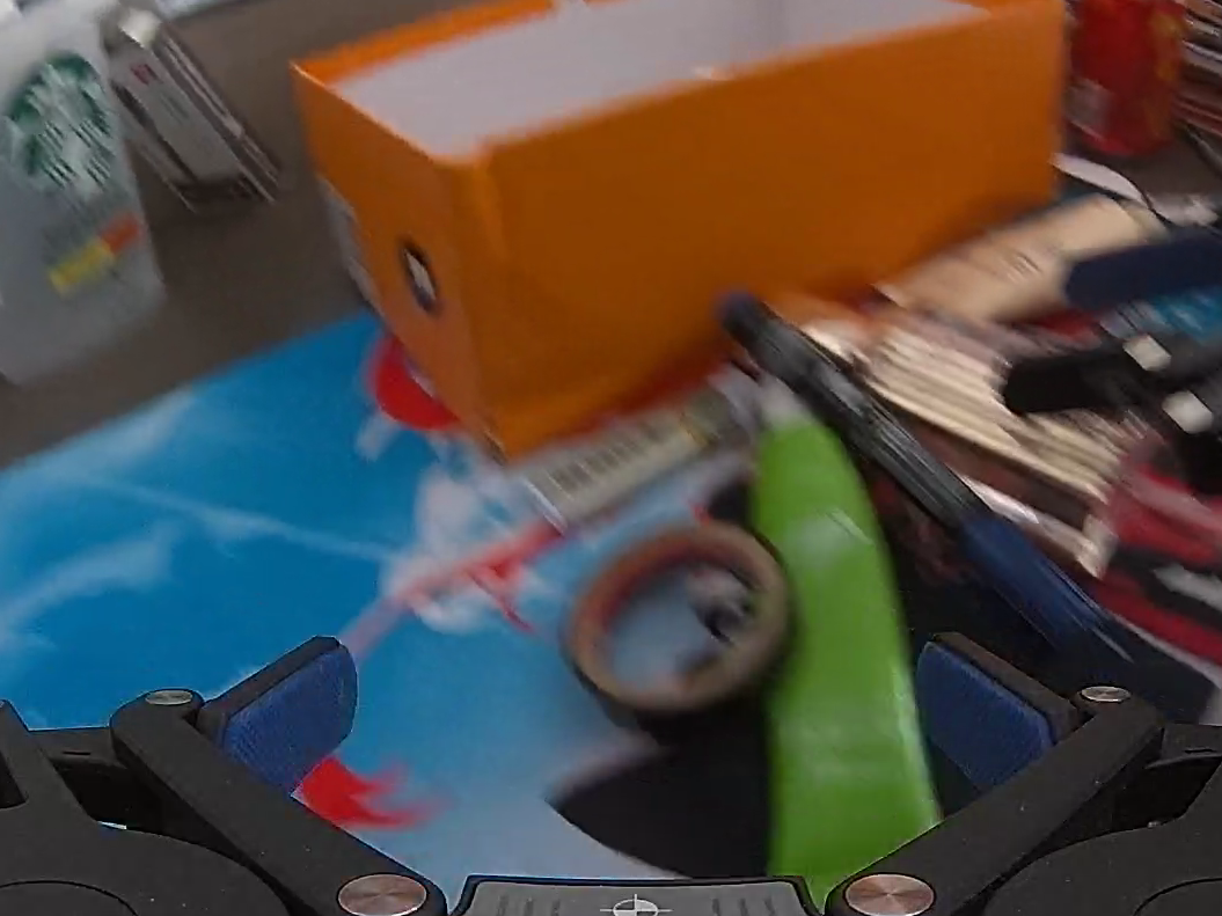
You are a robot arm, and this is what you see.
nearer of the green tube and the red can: the green tube
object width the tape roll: 5 cm
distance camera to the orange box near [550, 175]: 23 cm
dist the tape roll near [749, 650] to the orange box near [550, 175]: 14 cm
